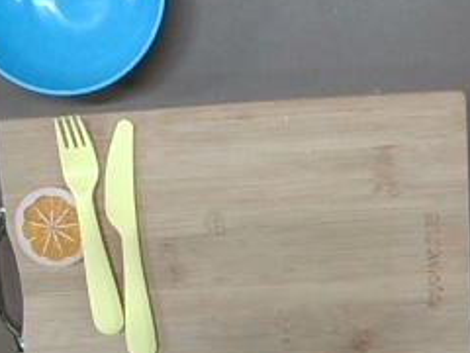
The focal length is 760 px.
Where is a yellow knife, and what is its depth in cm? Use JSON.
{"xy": [132, 240], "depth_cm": 53.6}
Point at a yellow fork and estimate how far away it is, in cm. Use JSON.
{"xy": [91, 224], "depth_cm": 53.1}
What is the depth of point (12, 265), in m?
0.558
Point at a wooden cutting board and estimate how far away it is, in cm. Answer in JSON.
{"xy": [310, 263], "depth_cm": 53.7}
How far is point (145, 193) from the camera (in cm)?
53.2
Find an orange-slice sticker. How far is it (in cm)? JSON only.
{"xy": [49, 228], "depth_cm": 53.6}
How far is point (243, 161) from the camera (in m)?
0.526
